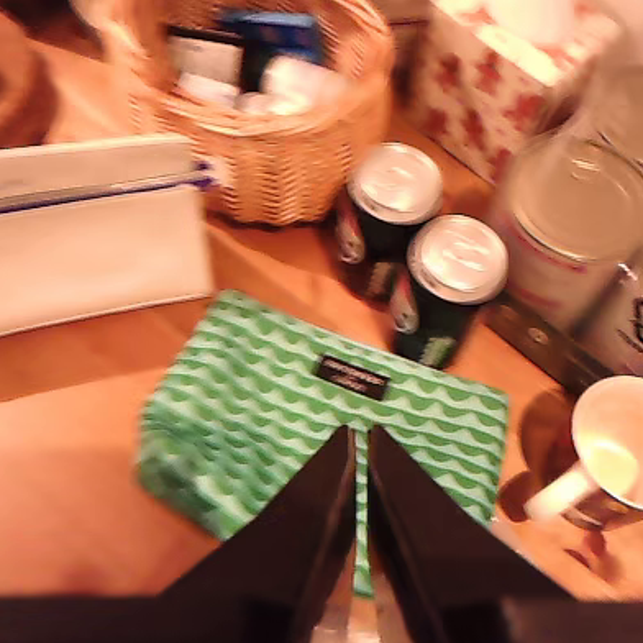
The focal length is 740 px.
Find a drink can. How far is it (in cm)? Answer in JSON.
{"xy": [453, 276], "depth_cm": 44.8}
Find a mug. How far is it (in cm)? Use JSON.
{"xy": [642, 445], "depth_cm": 49.3}
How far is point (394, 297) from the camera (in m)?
0.496
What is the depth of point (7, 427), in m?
0.482
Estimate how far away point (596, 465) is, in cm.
50.5
